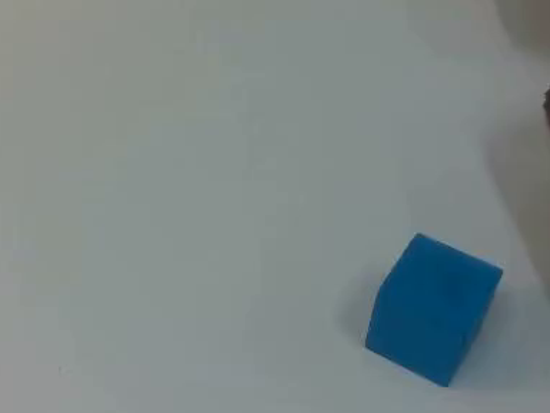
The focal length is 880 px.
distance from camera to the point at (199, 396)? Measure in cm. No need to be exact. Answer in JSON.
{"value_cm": 45}
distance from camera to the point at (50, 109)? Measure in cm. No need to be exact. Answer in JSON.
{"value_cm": 60}
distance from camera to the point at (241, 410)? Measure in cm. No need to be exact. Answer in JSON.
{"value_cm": 44}
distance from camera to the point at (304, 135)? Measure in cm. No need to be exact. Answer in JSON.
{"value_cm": 60}
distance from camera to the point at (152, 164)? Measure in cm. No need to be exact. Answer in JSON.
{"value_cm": 57}
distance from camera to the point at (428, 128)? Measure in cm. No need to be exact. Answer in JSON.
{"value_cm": 61}
